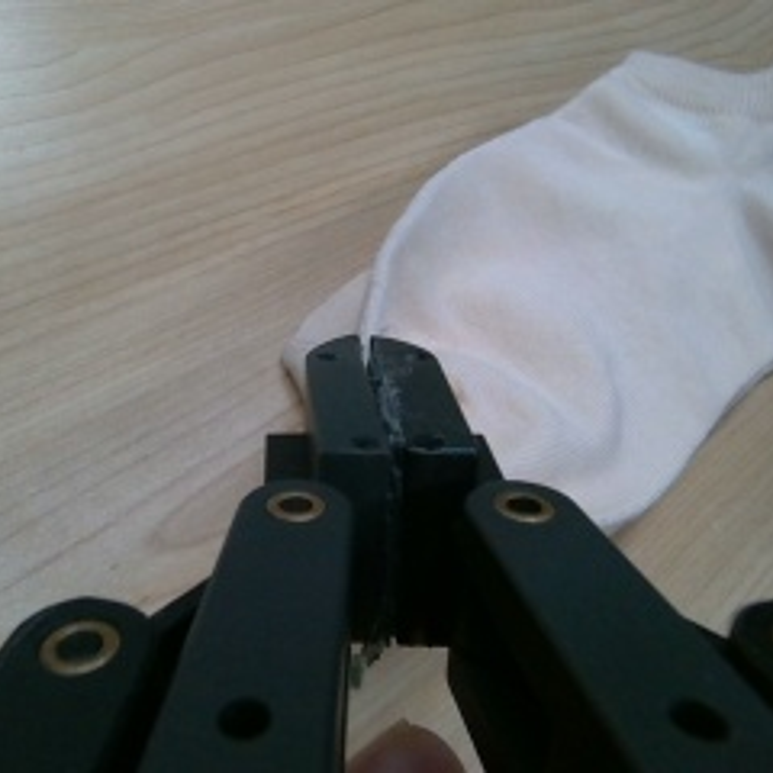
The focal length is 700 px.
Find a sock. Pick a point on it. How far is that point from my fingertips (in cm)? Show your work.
Where the fingertips would meet: pixel (359, 426), depth ≈ 11.2 cm
Sock: pixel (620, 262), depth ≈ 18.4 cm
Ahead = object depth - fingertip depth = 18.4 - 11.2 = 7.2 cm
Right of the fingertips ≈ 7.6 cm
Down from the fingertips ≈ -3.9 cm
Distance = sqrt(ahead^2 + right^2 + down^2) = sqrt(7.2^2 + 7.6^2 + (-3.9)^2) = 11.2 cm
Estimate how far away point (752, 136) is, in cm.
20.0
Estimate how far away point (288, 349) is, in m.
0.157
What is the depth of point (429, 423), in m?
0.088
